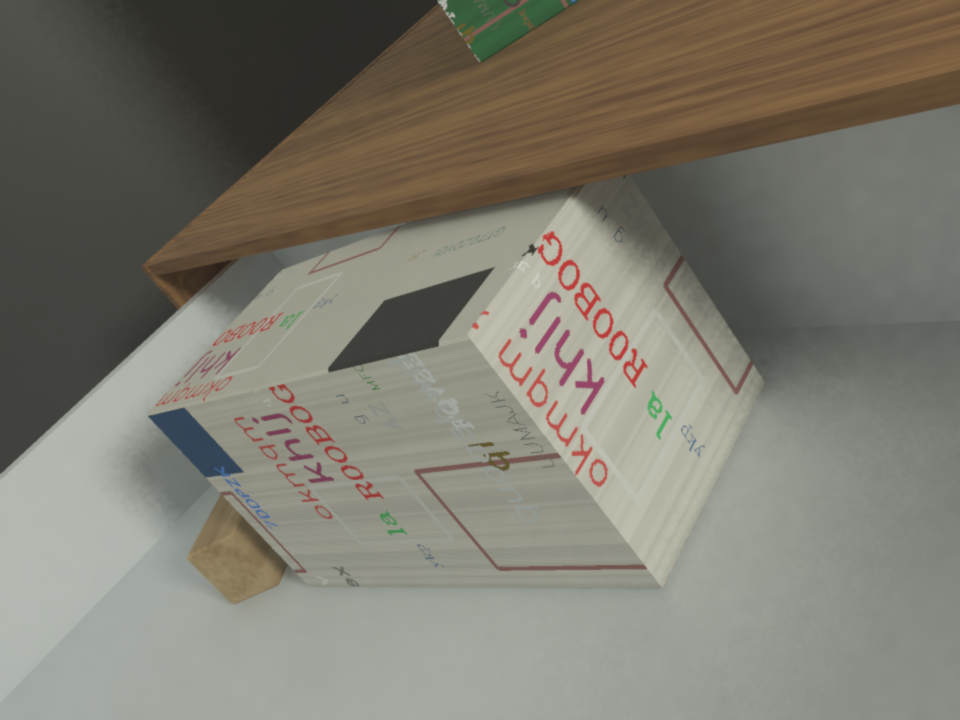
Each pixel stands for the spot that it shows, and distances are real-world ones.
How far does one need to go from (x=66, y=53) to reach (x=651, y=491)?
0.499 meters

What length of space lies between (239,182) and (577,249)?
0.272 metres

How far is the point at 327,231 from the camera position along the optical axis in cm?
31.7

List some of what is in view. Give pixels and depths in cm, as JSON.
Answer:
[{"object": "box", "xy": [475, 400], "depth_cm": 22.0}]

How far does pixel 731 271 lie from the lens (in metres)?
0.282

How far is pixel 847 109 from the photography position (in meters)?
0.169

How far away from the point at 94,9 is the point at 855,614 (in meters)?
0.550

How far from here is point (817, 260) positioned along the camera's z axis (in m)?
0.259

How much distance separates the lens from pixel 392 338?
23.0 cm

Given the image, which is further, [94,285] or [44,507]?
[94,285]

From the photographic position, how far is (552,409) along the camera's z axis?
21.9 cm

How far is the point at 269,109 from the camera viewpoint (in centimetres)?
65.2

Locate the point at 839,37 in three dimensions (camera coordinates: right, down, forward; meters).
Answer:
(0.060, -0.054, 0.188)

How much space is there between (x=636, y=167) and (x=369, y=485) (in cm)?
10.2

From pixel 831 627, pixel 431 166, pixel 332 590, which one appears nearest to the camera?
pixel 831 627

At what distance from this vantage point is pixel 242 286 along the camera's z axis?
1.496 feet

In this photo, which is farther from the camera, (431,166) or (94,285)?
(94,285)

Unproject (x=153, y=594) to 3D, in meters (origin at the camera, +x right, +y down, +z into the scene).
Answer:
(-0.115, 0.082, 0.397)
